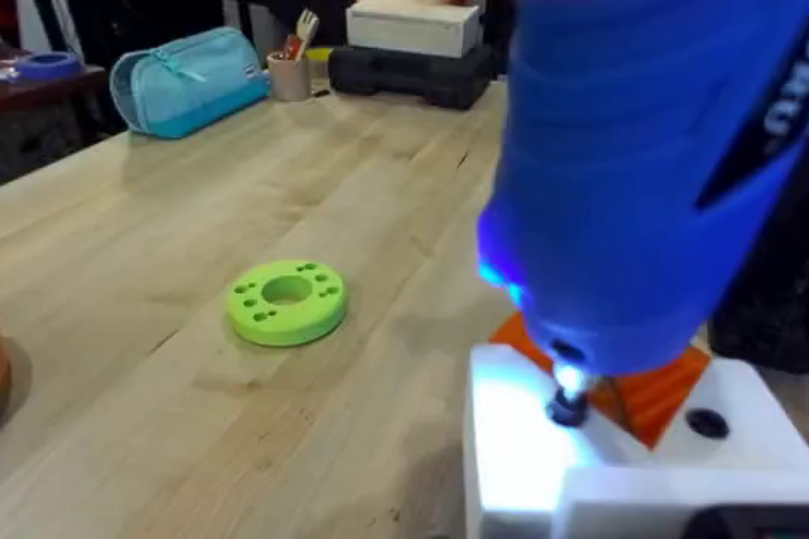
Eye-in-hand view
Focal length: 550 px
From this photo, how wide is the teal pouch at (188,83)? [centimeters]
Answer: About 11.3 cm.
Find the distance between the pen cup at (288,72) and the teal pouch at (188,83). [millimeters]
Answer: It's about 157 mm.
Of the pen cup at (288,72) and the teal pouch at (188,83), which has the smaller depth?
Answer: That's the teal pouch.
